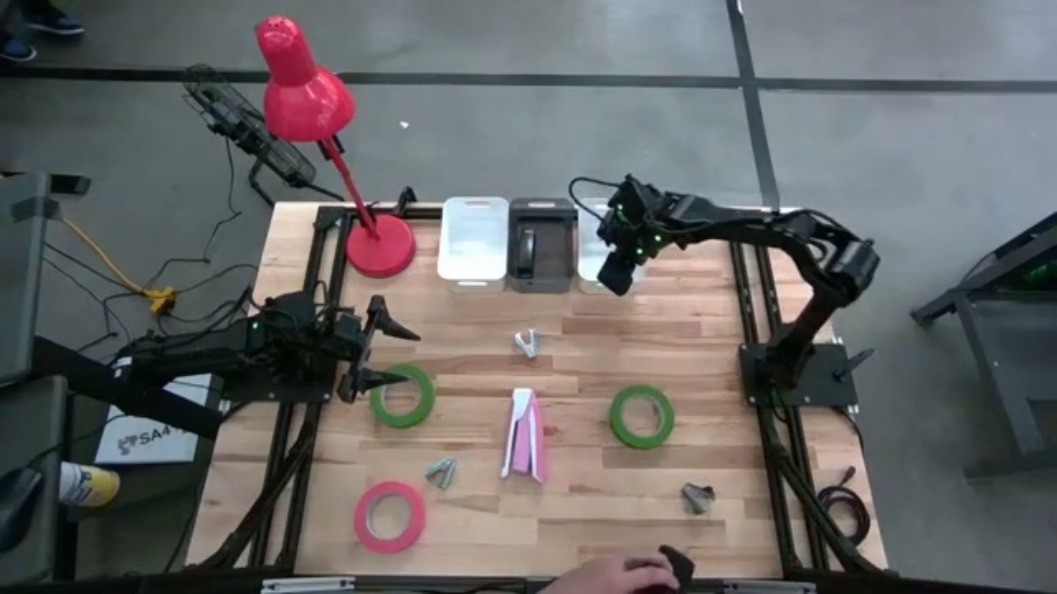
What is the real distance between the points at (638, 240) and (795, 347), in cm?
31.9
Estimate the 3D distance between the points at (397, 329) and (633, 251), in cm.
44.4
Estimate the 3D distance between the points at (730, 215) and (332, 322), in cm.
65.1
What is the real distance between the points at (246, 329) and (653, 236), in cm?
69.2
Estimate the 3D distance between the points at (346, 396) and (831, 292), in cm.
71.6
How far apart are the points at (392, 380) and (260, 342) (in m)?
0.216
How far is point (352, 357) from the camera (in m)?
0.858
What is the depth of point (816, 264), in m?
0.691
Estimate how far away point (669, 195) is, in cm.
89.5
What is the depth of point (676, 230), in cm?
83.5
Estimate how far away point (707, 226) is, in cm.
80.7
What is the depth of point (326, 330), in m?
0.857
